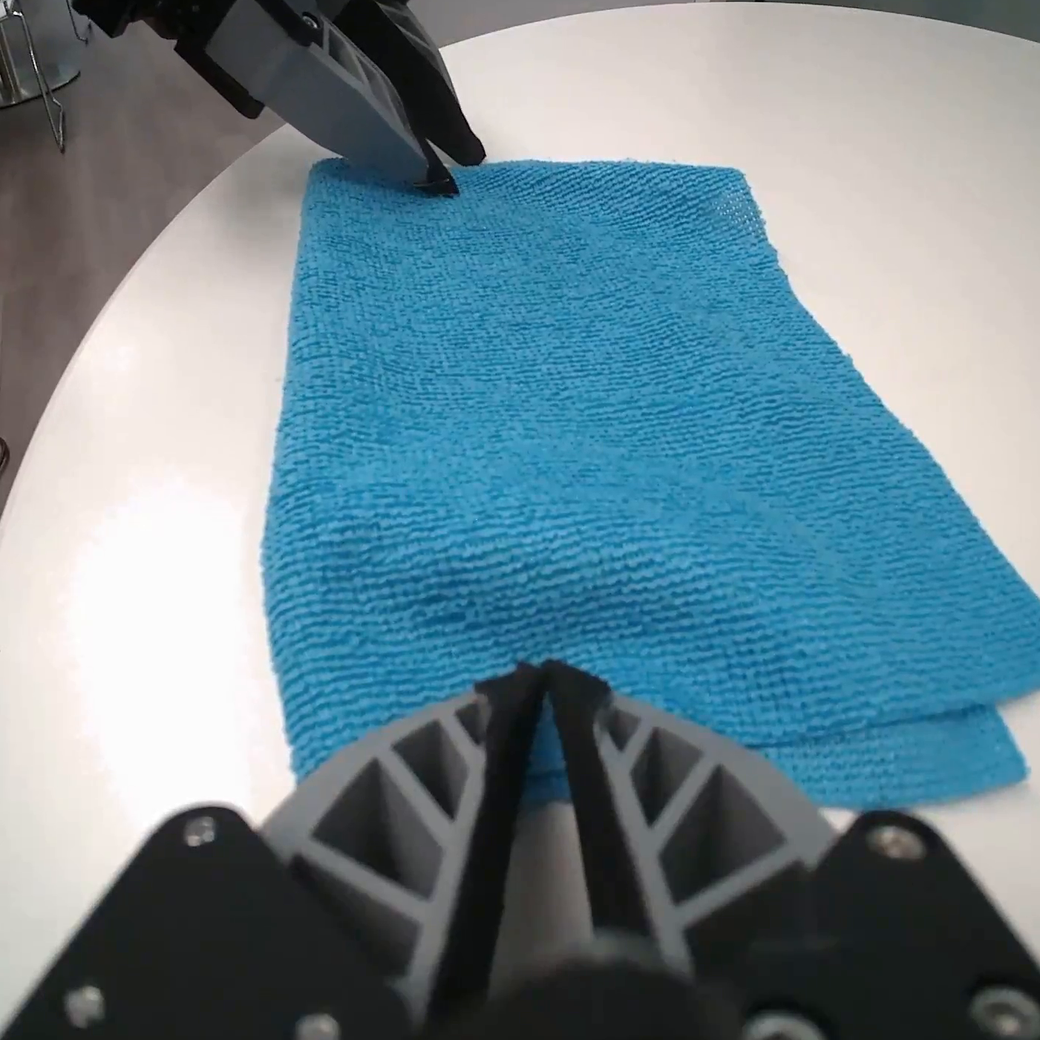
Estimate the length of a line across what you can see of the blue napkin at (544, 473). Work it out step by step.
Physical size ≈ 15.2 cm
Edge pixels: (276, 459), (958, 497)
Size in pixels = √((958 - 276)² + (497 - 459)²) = 683 px
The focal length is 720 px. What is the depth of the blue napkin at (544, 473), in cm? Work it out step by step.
Depth = focal length × physical size / size in pixels = 720 × 15.2 / 683 = 16.0 cm
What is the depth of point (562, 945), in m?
0.094
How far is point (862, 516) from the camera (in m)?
0.154
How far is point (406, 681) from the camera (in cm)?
12.0
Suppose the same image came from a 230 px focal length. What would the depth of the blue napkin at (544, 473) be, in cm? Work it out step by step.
Depth = focal length × physical size / size in pixels = 230 × 15.2 / 683 = 5.1 cm
